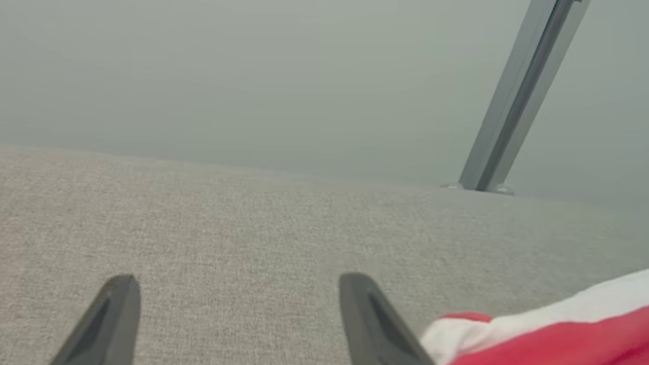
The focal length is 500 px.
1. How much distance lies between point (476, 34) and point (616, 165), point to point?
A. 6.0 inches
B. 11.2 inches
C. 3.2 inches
B
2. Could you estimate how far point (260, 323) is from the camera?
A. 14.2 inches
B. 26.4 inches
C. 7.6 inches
C
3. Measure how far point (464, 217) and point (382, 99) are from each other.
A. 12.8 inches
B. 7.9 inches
A
